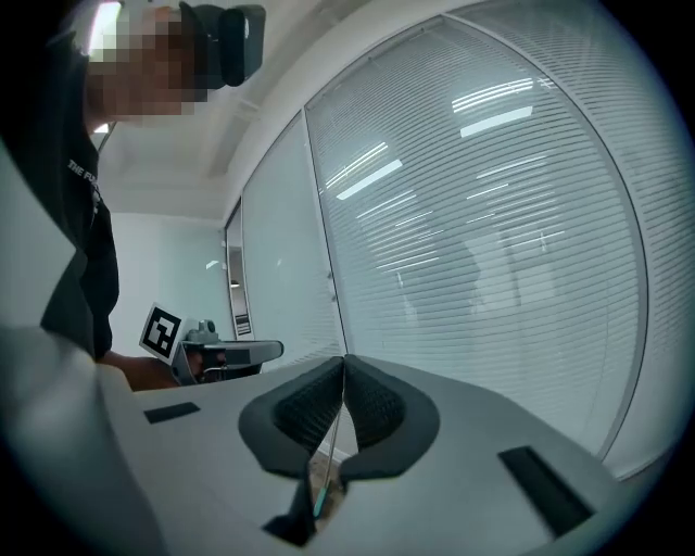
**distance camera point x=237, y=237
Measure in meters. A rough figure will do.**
~2.04 m.

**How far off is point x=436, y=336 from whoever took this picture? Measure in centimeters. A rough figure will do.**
~46 cm.

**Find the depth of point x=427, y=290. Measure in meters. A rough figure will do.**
~0.48 m.

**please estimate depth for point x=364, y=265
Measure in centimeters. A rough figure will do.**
~62 cm.

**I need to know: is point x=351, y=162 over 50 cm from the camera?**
Yes.

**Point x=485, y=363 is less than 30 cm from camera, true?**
No.

